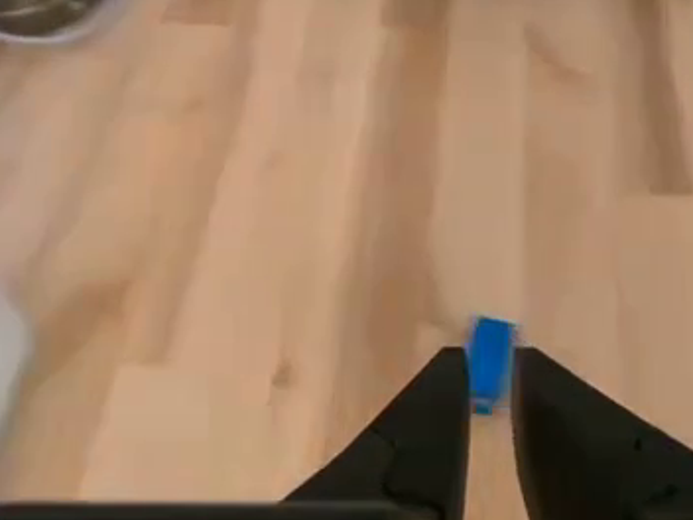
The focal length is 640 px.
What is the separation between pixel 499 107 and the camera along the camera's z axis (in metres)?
0.342

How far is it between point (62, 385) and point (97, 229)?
0.260 ft

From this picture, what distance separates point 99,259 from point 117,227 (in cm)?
1.8

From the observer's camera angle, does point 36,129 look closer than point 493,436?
No

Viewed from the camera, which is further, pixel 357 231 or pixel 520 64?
pixel 520 64

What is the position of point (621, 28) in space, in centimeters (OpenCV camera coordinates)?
(16.4, -13.9, 36.3)

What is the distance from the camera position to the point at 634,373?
259mm

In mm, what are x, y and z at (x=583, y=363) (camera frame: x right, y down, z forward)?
(102, 45, 264)

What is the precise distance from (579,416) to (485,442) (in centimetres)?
18.9

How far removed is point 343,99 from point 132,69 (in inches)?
4.91

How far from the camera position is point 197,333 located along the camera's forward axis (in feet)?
0.964

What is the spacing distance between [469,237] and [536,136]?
0.241 ft

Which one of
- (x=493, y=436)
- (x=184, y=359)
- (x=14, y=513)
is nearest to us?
(x=14, y=513)

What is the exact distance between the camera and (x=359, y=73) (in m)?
0.365

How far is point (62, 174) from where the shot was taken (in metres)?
0.350

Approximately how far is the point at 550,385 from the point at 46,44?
15.86 inches

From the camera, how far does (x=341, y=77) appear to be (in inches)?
14.36

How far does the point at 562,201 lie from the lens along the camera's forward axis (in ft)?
1.007

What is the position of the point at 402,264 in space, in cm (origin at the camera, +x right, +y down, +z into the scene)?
(2.7, 0.2, 29.9)

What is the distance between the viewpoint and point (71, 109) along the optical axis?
373 millimetres

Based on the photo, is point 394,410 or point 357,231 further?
point 357,231

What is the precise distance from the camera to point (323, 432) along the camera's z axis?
0.264 m

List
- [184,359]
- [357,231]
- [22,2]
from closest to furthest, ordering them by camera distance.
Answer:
[184,359] < [357,231] < [22,2]
